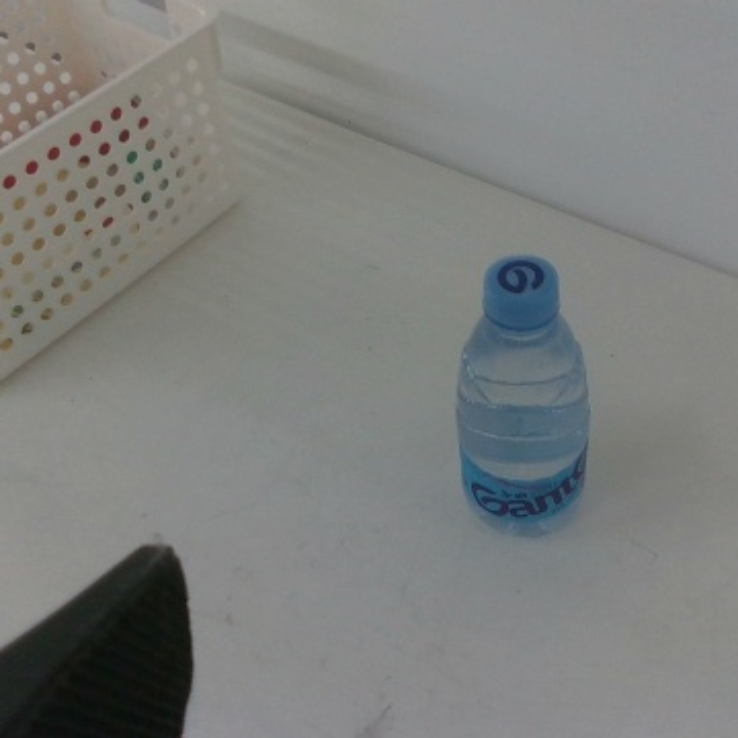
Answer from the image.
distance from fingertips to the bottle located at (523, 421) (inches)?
11.7 in
